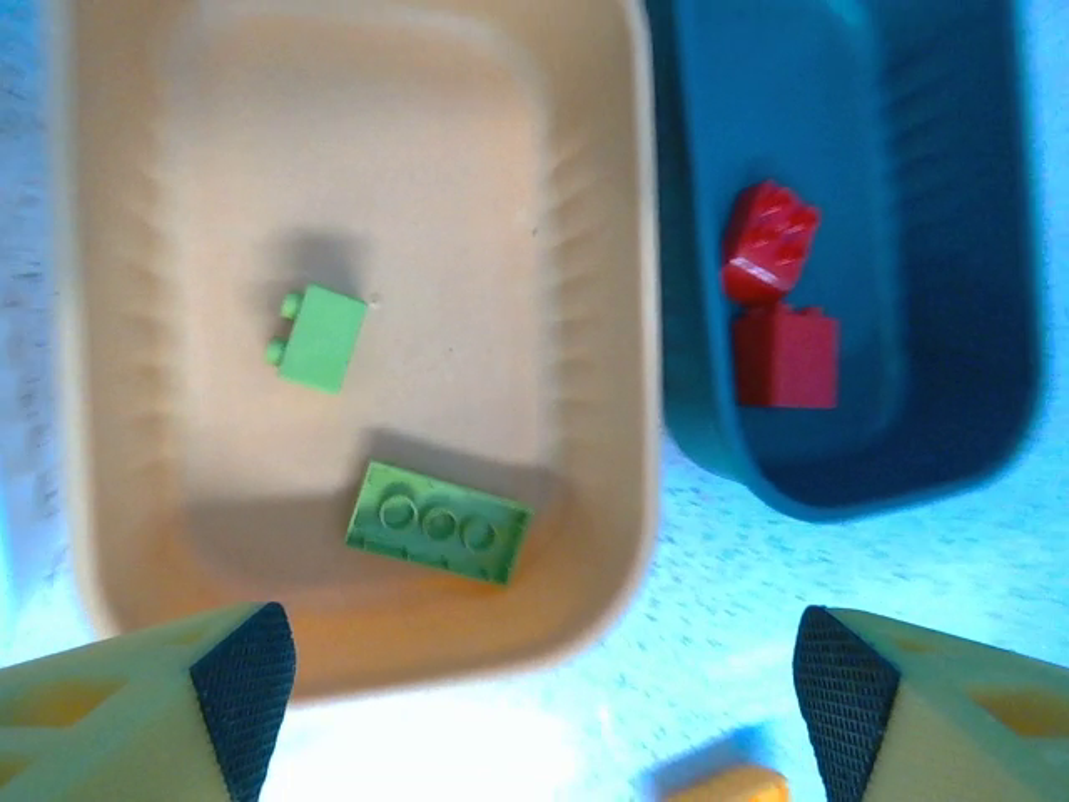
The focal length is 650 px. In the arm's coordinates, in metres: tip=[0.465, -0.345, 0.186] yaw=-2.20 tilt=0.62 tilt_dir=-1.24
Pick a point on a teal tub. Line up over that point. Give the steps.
Teal tub: pixel (934, 251)
Where the gripper would land: (388, 505)
Gap right in the picture ≈ 0.248 m
Gap up in the picture ≈ 0.108 m
Picture right, in the arm's axes = (cos(yaw), sin(yaw)) = (cos(-2.20), sin(-2.20)) = (-0.589, -0.808)
Picture up, in the arm's axes = (-sin(yaw), cos(yaw)) = (0.808, -0.589)
Move = gap right · picture right + gap up · picture up = 0.248 · (-0.589, -0.808) + 0.108 · (0.808, -0.589) = (-0.059, -0.264) m
Target = tip + move = (0.465, -0.345) + (-0.059, -0.264) = (0.406, -0.609) m
Distance to move = √((-0.059)² + (-0.264)²) = 0.271 m
Already lined up (within 0.02 m)? 0.271 ≥ 0.02, so no
